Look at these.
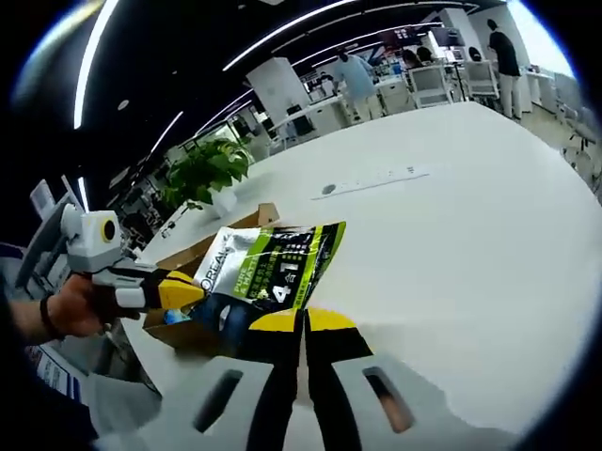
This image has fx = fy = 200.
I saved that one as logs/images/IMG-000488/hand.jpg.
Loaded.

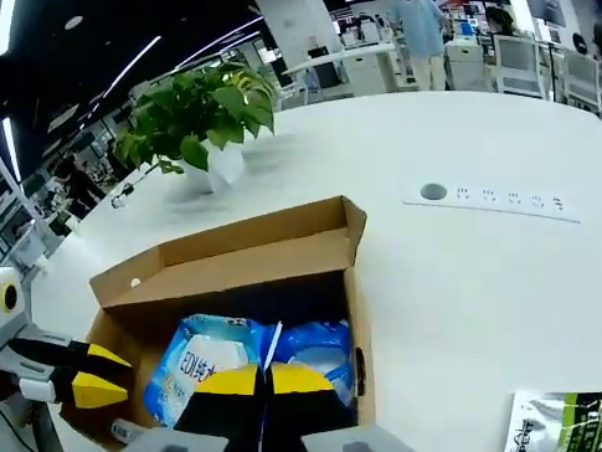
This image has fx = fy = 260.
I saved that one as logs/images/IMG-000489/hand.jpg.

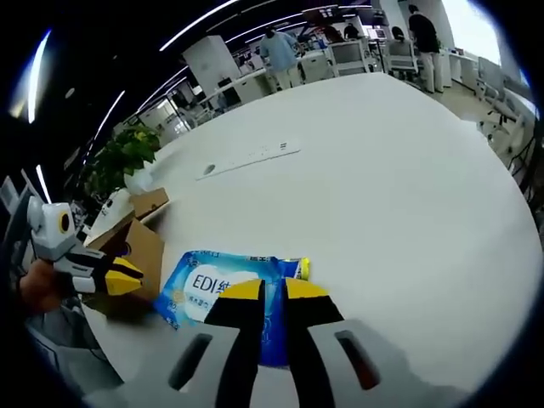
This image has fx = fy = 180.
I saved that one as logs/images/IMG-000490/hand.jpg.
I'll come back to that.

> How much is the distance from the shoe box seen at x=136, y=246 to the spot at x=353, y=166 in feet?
1.3 feet.
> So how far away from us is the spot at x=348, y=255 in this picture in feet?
0.6 feet.
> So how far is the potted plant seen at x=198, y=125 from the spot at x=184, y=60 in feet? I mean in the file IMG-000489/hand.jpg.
19.7 feet.
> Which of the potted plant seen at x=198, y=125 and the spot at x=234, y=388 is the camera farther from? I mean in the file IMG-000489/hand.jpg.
The potted plant seen at x=198, y=125.
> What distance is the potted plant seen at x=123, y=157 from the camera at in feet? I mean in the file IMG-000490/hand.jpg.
1.7 feet.
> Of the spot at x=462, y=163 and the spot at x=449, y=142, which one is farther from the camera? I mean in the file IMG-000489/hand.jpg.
The spot at x=449, y=142.
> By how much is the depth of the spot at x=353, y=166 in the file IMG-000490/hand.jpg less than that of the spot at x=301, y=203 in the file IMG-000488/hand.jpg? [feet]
0.8 feet.
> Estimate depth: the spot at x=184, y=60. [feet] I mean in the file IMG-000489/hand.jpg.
15.2 feet.
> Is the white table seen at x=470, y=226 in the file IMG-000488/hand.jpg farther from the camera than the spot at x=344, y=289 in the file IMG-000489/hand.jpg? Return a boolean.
True
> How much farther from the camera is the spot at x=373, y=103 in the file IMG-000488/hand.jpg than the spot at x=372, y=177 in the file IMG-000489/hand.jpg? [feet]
5.6 feet.
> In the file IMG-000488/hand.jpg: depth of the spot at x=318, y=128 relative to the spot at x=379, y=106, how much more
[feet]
2.4 feet.
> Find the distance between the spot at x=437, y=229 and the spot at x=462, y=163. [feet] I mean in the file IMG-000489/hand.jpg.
0.6 feet.
